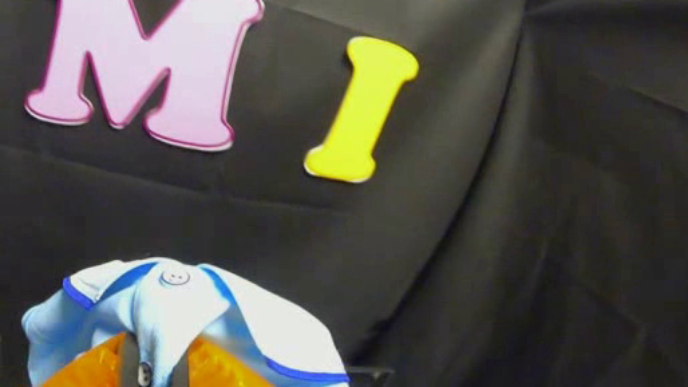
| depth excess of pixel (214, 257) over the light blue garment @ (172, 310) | 701 mm |
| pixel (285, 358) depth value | 137 mm |
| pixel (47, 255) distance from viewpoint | 682 mm |
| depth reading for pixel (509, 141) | 962 mm |
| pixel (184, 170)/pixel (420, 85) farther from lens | Pixel (420, 85) |
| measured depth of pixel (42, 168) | 618 mm |
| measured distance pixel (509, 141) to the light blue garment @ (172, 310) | 960 mm |
